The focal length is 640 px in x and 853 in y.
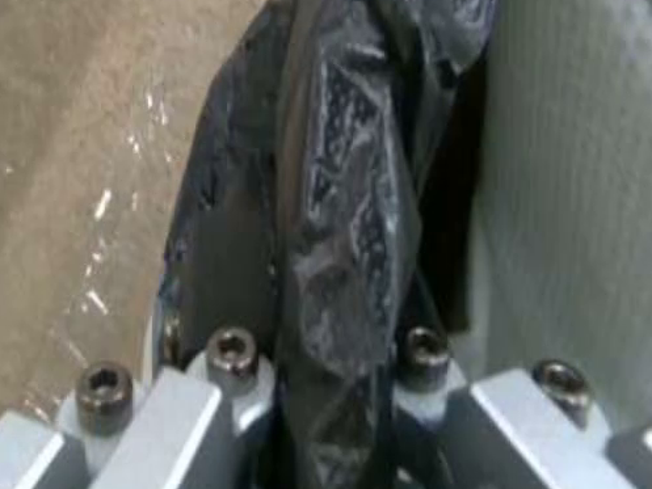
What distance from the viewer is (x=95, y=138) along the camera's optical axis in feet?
1.698

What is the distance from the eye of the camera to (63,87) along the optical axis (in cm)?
52.3

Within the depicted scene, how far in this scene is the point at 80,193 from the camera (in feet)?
1.630

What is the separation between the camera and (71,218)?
1.601ft

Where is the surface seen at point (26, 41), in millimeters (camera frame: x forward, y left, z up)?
(524, 261, 134)

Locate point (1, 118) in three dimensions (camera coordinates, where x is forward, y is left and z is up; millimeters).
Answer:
(493, 267, 78)

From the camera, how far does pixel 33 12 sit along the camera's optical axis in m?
0.535

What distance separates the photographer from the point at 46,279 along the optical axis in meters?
0.466

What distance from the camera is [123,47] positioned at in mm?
556

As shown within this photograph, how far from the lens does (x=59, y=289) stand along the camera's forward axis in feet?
1.534

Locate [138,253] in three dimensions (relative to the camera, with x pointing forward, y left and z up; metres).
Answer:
(0.499, 0.150, -0.006)

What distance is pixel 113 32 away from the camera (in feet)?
1.831
